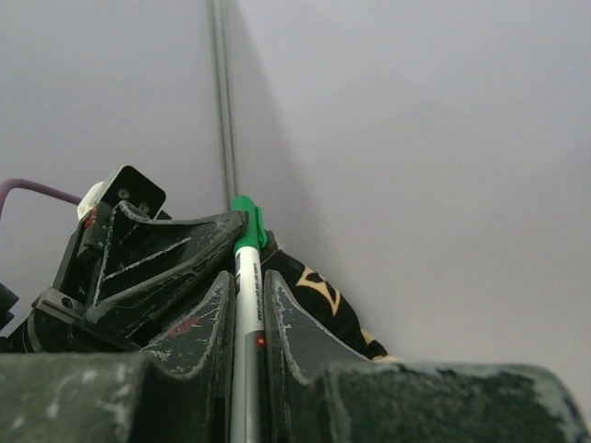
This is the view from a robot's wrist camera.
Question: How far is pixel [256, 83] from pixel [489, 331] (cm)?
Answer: 69.2

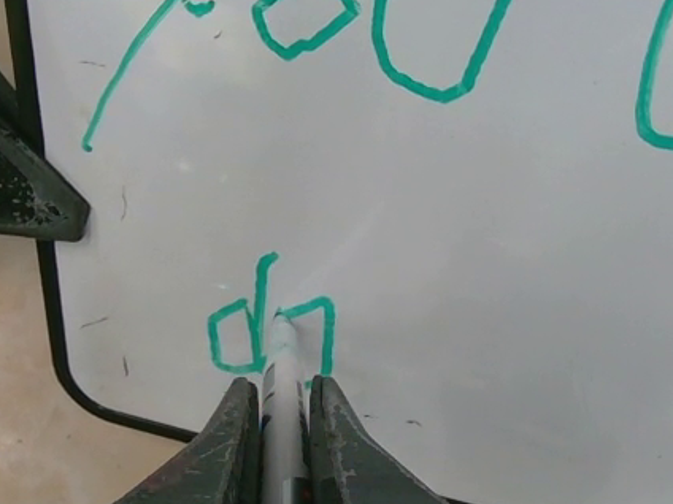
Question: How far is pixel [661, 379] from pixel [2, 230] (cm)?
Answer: 18.9

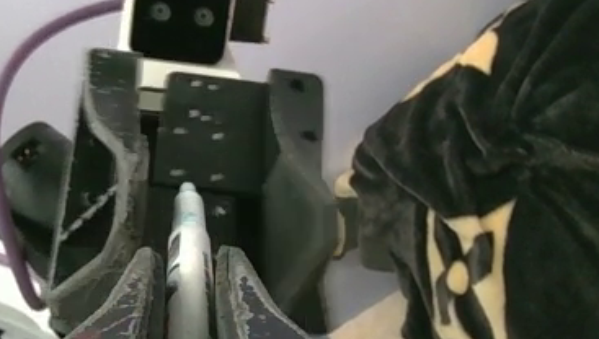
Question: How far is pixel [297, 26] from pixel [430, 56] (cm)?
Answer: 14.8

